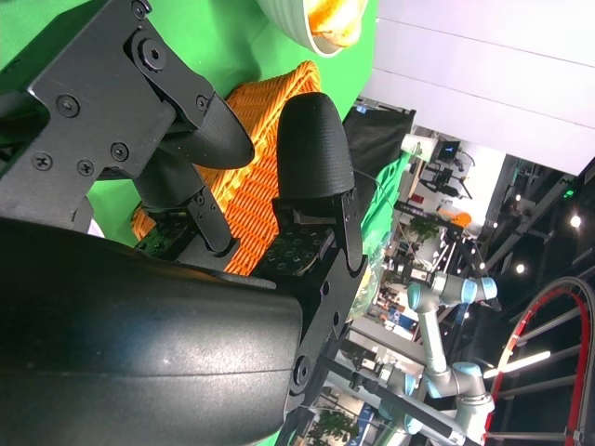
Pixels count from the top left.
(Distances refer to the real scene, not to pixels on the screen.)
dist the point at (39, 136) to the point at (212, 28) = 0.369 m
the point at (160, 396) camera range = 0.050 m
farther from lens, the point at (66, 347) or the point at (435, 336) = The point at (435, 336)
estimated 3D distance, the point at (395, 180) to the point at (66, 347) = 1.254 m
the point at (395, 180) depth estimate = 1.238 m
